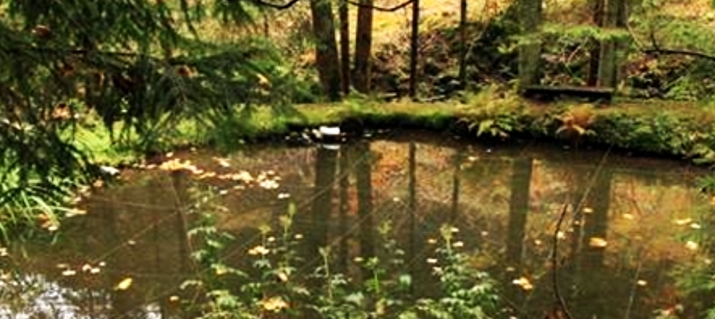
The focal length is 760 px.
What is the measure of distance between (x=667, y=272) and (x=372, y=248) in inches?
102

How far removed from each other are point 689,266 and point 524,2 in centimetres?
691

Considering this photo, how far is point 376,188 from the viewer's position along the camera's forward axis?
915 centimetres

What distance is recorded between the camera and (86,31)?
122 inches

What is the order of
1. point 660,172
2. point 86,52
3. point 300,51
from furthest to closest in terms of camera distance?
point 300,51
point 660,172
point 86,52

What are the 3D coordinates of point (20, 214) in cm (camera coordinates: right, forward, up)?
(-335, 755, -55)

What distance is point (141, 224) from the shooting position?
25.6ft

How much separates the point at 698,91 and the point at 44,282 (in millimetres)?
6919

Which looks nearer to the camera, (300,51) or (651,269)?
(651,269)

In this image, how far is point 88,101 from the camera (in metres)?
2.97

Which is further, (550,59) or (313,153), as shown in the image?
(550,59)

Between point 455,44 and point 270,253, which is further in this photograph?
point 455,44

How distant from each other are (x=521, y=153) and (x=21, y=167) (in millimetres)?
8950

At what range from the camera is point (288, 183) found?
938 centimetres

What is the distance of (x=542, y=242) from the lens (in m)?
7.25

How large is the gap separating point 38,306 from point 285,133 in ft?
21.2

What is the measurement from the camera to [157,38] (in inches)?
129

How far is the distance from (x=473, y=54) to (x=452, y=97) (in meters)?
1.90

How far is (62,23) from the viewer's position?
3038mm

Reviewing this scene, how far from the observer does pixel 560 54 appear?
14416 mm

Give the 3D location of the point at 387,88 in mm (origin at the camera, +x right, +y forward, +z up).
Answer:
(602, 15367, 1420)

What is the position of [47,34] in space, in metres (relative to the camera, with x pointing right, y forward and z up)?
(-1.21, 2.99, 0.48)

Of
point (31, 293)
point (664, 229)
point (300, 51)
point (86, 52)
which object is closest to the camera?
point (86, 52)
